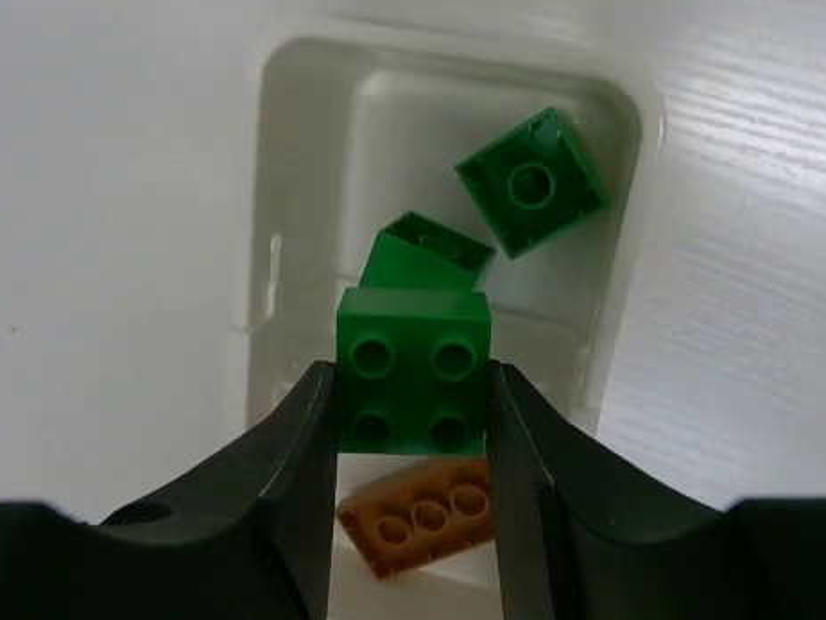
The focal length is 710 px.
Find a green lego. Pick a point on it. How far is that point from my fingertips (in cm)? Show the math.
Where the fingertips would meet: at (413, 378), depth: about 14.9 cm
Green lego: at (531, 181), depth: about 20.0 cm
Ahead = object depth - fingertip depth = 20.0 - 14.9 = 5.1 cm
Right of the fingertips: about 3.2 cm
Down from the fingertips: about -4.8 cm
Straight-line distance = sqrt(ahead^2 + right^2 + down^2) = sqrt(5.1^2 + 3.2^2 + (-4.8)^2) = 7.7 cm
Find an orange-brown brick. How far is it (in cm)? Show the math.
Pixel: (427, 513)
Edges: (405, 471), (437, 560)
Size in pixels = sqrt((437 - 405)^2 + (560 - 471)^2) = 95 px
Actual size: about 3.4 cm
Distance from the camera = focal length * actual size / size in pixels = 710 * 3.4 / 95 = 25.4 cm
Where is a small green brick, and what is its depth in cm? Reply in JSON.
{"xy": [416, 253], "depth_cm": 20.0}
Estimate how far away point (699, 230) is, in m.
0.211
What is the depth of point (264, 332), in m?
0.199
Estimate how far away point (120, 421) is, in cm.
28.7
